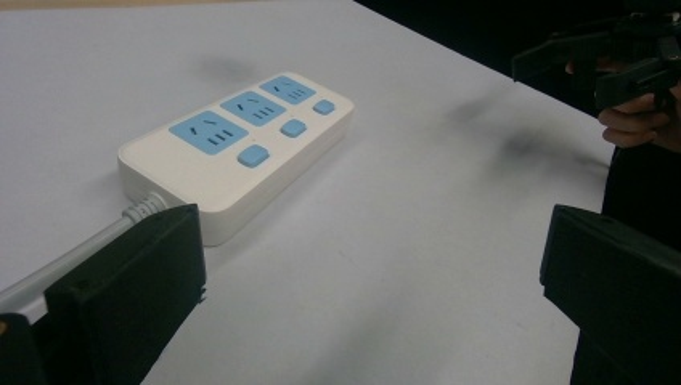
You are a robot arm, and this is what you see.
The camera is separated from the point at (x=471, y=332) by 0.189 meters.
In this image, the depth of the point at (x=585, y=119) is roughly 0.481 meters.
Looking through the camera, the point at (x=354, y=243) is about 0.213 meters away.
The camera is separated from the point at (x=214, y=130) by 0.211 meters.
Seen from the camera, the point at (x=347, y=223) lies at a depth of 0.224 meters.
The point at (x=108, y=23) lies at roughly 0.338 meters from the camera.
